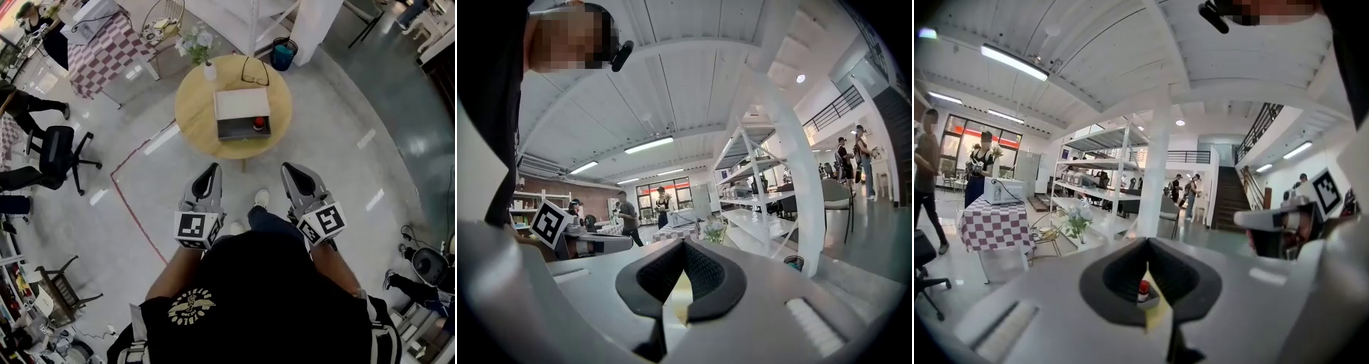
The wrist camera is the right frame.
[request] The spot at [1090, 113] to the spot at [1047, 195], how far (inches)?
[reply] Roughly 150.0 inches.
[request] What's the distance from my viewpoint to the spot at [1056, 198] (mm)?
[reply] It's 2281 millimetres away.
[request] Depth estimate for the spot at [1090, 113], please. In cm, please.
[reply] Estimated at 259.6 centimetres.
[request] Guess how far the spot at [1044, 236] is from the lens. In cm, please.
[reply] It's 96.4 centimetres away.
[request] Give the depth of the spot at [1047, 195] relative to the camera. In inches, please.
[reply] I'd estimate 162.7 inches.
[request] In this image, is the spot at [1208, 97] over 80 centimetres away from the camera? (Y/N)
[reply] Y
